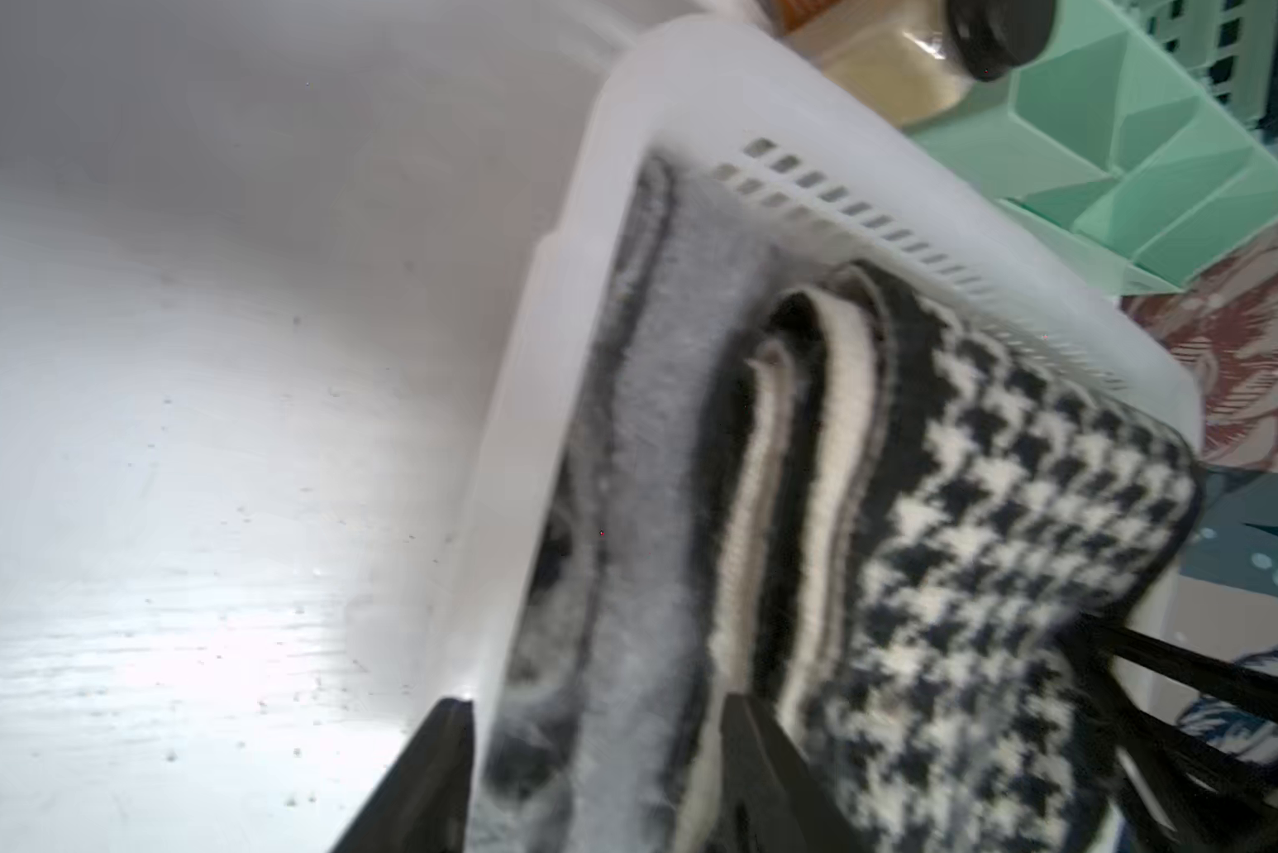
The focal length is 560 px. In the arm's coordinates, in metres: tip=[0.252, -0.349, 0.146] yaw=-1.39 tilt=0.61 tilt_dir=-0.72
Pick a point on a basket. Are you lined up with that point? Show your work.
Basket: at (712, 98)
Going straight down, the gripper lands at: (434, 512)
Offset right in the picture ≈ 0.045 m
Offset up in the picture ≈ 0.112 m
Picture right, in the arm's axes = (cos(yaw), sin(yaw)) = (cos(-1.39), sin(-1.39)) = (0.180, -0.984)
Picture up, in the arm's axes = (-sin(yaw), cos(yaw)) = (0.984, 0.180)
Move = offset right · picture right + offset up · picture up = 0.045 · (0.180, -0.984) + 0.112 · (0.984, 0.180) = (0.118, -0.024) m
Target = tip + move = (0.252, -0.349) + (0.118, -0.024) = (0.370, -0.373) m
Length of the move = √(0.118² + (-0.024)²) = 0.120 m
Lined up (within 0.02 m)? 0.120 ≥ 0.02, so no
